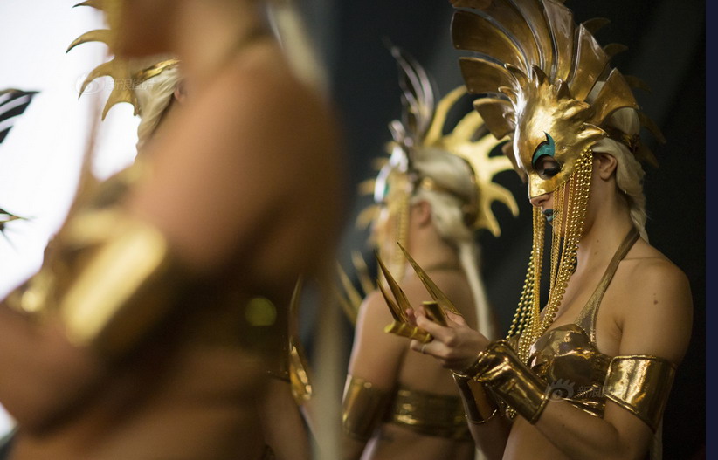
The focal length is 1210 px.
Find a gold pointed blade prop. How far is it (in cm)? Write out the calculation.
Location: (399, 309)
Edge pixels: (376, 255), (422, 342)
Size in pixels = √((422 − 376)² + (342 − 255)²) = 98 px
True size ≈ 12.5 cm
Distance = focal length × true size ÷ size in pixels = 1210 × 12.5 ÷ 98 = 154.3 cm
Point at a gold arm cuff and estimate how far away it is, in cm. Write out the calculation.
Location: (113, 281)
Edge pixels: (111, 356), (114, 209)
Size in pixels = √((114 − 111)² + (356 − 209)²) = 147 px
True size ≈ 11.5 cm
Distance = focal length × true size ÷ size in pixels = 1210 × 11.5 ÷ 147 = 94.7 cm
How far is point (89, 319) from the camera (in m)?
0.945
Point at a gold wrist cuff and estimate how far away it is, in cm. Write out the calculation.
Location: (512, 380)
Edge pixels: (485, 350), (541, 412)
Size in pixels = √((541 − 485)² + (412 − 350)²) = 84 px
True size ≈ 11.8 cm
Distance = focal length × true size ÷ size in pixels = 1210 × 11.8 ÷ 84 = 170.0 cm
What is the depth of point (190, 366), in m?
0.988
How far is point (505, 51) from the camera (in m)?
2.020
